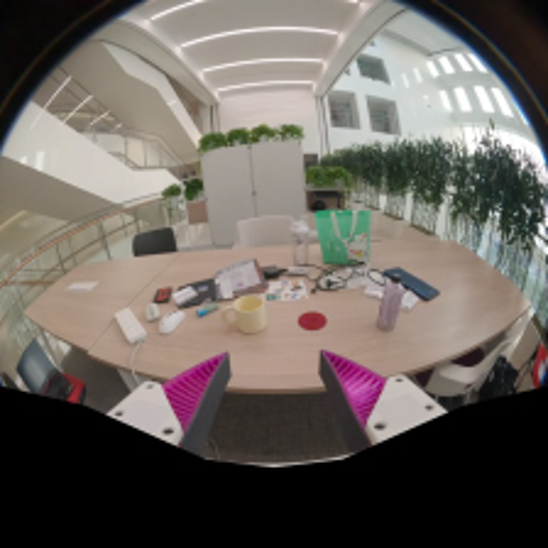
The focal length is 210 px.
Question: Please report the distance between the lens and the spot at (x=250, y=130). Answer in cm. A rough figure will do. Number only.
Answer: 277

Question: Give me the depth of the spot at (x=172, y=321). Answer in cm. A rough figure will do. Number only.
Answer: 65

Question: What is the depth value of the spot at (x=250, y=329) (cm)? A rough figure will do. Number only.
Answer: 62

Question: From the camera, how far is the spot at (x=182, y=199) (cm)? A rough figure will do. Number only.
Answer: 324

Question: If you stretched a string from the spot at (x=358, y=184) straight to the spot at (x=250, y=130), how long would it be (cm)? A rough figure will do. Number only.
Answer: 286

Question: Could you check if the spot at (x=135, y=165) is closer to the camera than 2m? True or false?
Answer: False.

